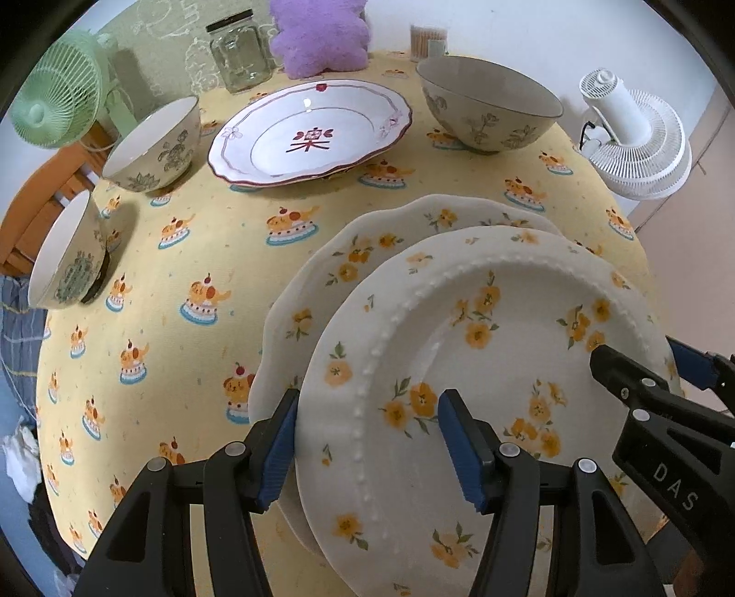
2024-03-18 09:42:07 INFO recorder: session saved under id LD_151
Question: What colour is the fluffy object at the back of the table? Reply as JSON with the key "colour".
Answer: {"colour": "purple"}

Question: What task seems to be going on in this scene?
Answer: Stacking or sorting dishes

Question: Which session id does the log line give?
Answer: The log line gives the session id LD_151.

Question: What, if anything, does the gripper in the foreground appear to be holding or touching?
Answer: A plate with a floral pattern

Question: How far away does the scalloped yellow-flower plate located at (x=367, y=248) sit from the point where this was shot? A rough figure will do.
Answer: 14 cm

